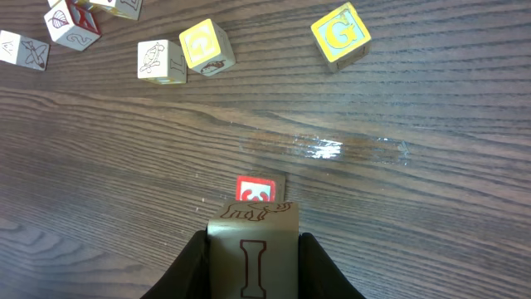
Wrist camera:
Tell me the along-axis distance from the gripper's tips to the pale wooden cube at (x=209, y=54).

Approx. 14.4 centimeters.

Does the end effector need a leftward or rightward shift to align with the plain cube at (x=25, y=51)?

Left.

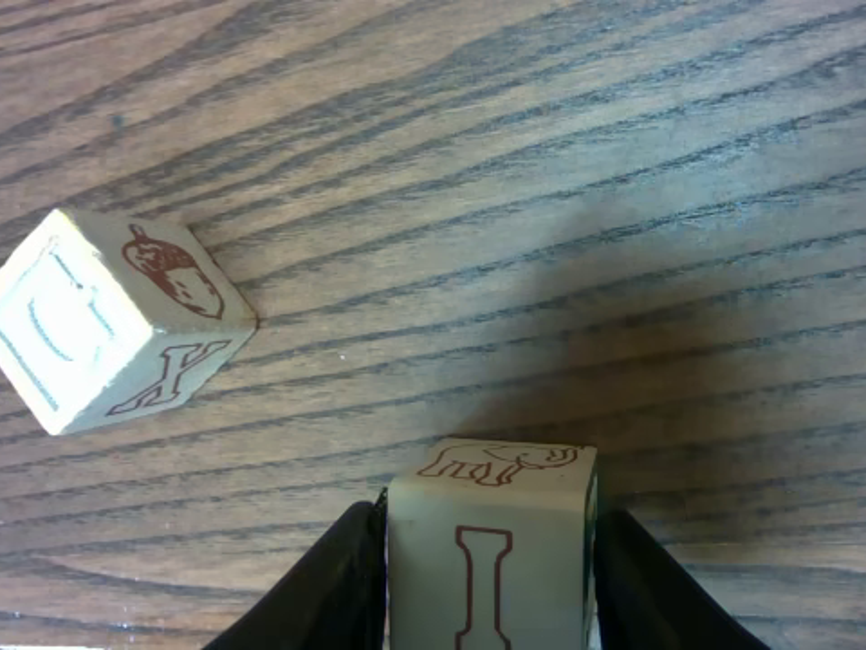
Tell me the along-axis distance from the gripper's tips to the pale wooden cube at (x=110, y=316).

Approx. 1.8 centimeters.

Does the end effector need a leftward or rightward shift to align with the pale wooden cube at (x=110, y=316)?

Left.

